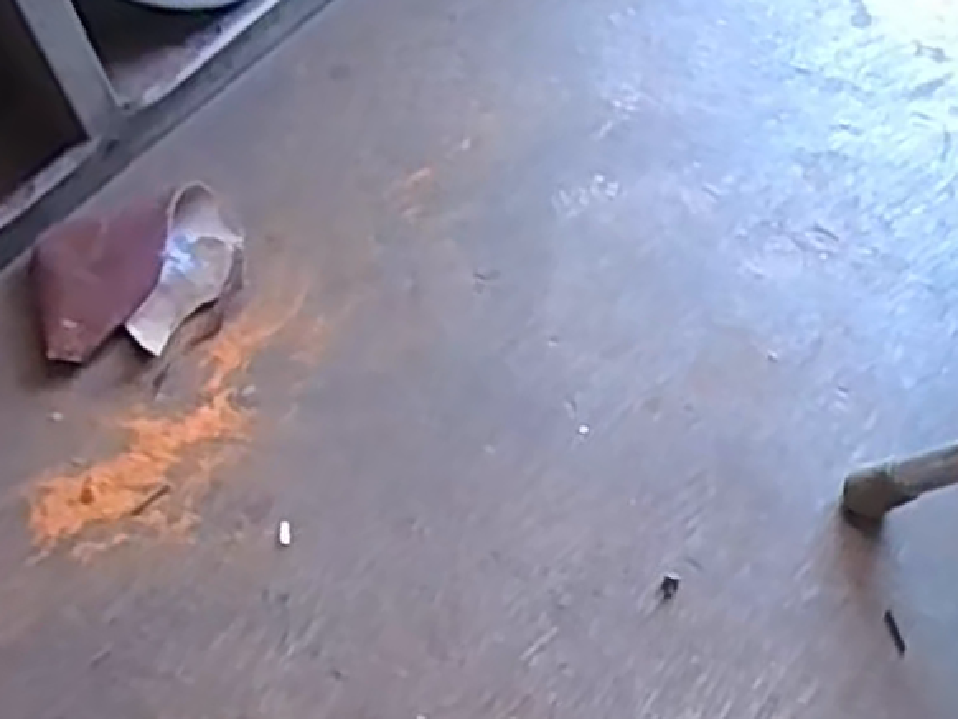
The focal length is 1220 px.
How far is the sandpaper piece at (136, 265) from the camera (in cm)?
80.9
